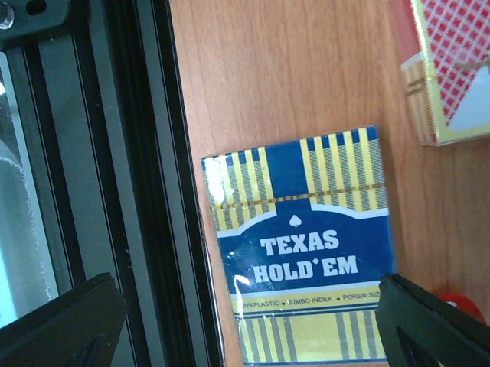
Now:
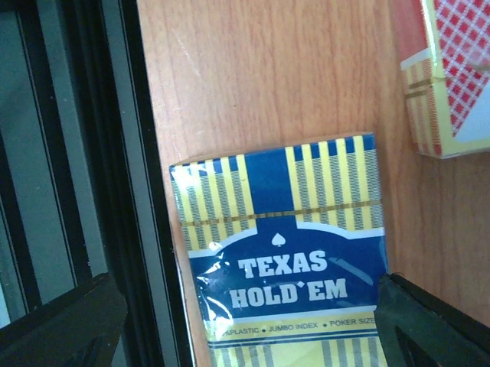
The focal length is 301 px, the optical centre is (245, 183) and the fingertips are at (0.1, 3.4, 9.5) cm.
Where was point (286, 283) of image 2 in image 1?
[302, 260]
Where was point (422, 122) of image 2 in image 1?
[420, 116]
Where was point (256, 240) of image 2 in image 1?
[276, 221]
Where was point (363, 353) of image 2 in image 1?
[373, 325]
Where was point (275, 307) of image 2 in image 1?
[293, 282]
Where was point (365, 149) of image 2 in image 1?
[369, 139]
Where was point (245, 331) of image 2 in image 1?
[266, 304]
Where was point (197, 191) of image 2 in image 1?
[225, 179]
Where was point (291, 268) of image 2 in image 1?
[307, 246]
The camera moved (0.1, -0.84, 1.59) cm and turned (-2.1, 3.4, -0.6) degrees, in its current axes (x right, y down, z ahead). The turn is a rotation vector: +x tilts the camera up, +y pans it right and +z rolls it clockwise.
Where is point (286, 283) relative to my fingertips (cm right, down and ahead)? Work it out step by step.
In image 1: (302, 260)
Lens distortion: small
Without the rotation = (302, 260) rotated by (2.1, -3.4, 0.6) degrees = (283, 248)
Shift in y = 248 - 283 = -35 px
Pixels from centre = 248 - 183 = 65 px
Depth = (focal length * move down - pixels from centre * move ahead) / shift = (301 * (-0.84) - 65 * 1.59) / (-35) = (-252.84 - 103.35) / (-35) = -356.19 / (-35) = 10.2 cm
Right of the camera = (x - centre x) * depth / focal length = (286 - 245) * 10.2 / 301 = 1.4 cm
Down from the camera = (y - centre y) * depth / focal length = (283 - 183) * 10.2 / 301 = 3.4 cm
From the fingertips = (right, down, depth) - fingertips = (1.4, 3.4, 10.2) - (0.1, 3.4, 9.5) = (1.3, 0.0, 0.7) cm
Would closing now pinch that exact spot? maybe
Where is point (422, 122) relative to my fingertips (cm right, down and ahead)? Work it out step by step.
In image 1: (420, 116)
Lens distortion: small
Without the rotation = (420, 116) rotated by (2.1, -3.4, 0.6) degrees = (399, 108)
Shift in x = 399 - 422 = -23 px
Pixels from centre = 399 - 245 = 154 px
Depth = (focal length * move right - pixels from centre * move ahead) / shift = (301 * 0.1 - 154 * 1.59) / (-23) = (30.1 - 244.86) / (-23) = -214.76 / (-23) = 9.3 cm
Right of the camera = (x - centre x) * depth / focal length = (422 - 245) * 9.3 / 301 = 5.5 cm
Down from the camera = (y - centre y) * depth / focal length = (122 - 183) * 9.3 / 301 = -1.9 cm
From the fingertips = (right, down, depth) - fingertips = (5.5, -1.9, 9.3) - (0.1, 3.4, 9.5) = (5.4, -5.3, -0.2) cm
Would closing now pinch that exact spot? no
